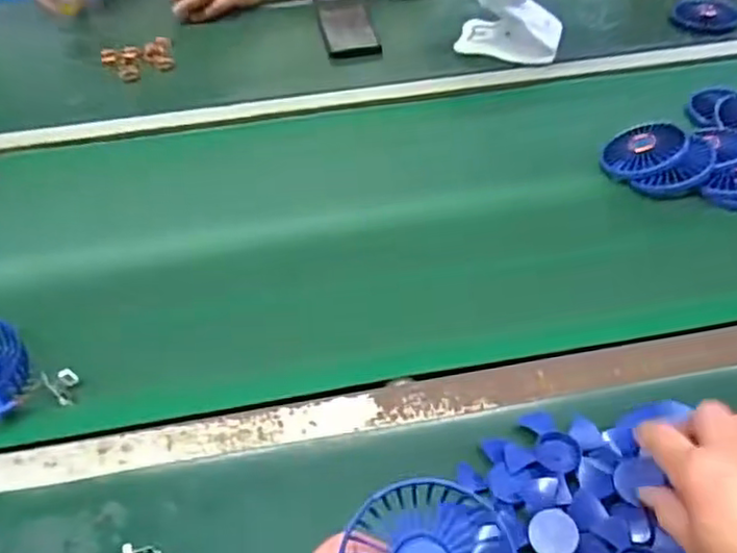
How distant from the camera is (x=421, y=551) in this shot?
1.150ft

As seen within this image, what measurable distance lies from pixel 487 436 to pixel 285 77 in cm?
61.0

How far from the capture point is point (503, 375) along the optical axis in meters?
0.551

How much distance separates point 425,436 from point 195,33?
0.721 m

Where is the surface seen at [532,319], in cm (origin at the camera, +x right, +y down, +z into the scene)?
(23.9, 6.2, 96.7)

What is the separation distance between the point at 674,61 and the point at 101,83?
0.749 metres

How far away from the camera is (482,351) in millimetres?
994

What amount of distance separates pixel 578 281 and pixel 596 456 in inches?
19.57

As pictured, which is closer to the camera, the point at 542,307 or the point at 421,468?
the point at 421,468

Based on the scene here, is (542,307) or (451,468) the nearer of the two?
(451,468)

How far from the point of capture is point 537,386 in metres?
0.543

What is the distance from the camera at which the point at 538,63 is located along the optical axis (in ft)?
2.855

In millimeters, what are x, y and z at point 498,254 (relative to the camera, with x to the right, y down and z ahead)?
(191, -32, 977)

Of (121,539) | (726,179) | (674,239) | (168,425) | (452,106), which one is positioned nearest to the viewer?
(121,539)

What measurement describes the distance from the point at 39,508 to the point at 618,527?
1.307 feet

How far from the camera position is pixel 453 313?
1.003m

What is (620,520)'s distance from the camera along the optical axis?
1.431 feet

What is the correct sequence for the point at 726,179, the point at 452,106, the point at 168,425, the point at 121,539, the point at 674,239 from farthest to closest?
the point at 452,106
the point at 674,239
the point at 726,179
the point at 168,425
the point at 121,539

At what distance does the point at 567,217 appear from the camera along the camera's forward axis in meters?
0.931

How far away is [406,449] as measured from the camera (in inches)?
19.69

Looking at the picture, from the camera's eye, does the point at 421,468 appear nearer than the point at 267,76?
Yes

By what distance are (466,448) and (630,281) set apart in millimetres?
501

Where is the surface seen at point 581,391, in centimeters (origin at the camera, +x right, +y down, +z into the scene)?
(17.3, 9.3, 53.7)
